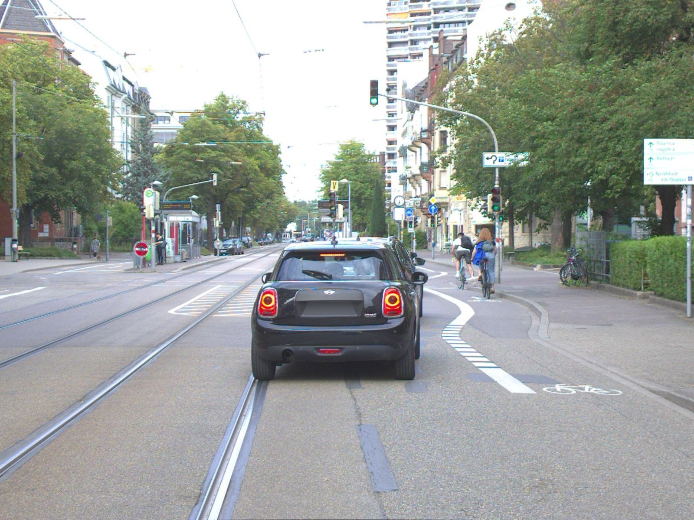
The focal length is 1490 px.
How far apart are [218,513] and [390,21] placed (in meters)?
41.1

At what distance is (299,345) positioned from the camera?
48.9 feet

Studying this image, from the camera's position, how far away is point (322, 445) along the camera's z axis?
35.5ft

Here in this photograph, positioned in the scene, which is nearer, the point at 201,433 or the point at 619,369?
the point at 201,433

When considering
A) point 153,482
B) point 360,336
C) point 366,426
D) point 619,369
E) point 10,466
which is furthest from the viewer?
point 619,369

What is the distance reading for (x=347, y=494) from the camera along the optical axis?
891 centimetres

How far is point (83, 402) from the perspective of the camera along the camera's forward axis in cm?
1356

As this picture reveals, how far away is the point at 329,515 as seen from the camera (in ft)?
26.7

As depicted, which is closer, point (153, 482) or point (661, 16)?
point (153, 482)

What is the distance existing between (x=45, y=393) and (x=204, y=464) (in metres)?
4.98

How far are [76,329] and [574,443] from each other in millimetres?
14137

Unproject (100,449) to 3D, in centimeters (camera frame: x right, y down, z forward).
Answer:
(-176, 134, 1059)

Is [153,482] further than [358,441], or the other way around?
[358,441]

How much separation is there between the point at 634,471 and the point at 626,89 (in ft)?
78.1

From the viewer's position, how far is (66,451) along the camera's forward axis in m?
10.4

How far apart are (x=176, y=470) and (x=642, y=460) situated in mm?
3299

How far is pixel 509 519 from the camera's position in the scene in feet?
26.8

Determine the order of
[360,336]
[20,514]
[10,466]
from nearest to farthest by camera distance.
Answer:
[20,514], [10,466], [360,336]

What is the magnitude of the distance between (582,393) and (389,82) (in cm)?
3399

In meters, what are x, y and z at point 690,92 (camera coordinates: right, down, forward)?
(7.29, -3.52, 31.60)

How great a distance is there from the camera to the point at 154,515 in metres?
8.15

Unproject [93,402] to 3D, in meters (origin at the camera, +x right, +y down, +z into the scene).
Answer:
(-2.33, 1.31, 13.65)

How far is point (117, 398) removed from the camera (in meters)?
14.4
